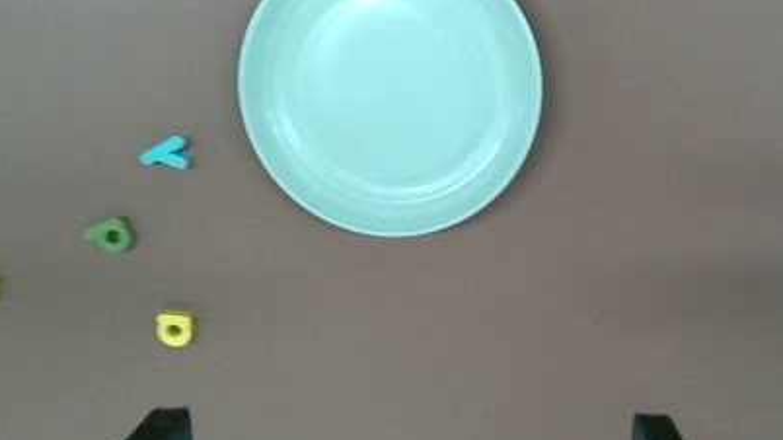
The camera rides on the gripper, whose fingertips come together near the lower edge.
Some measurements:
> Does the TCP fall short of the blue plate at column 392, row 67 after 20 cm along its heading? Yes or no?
Yes
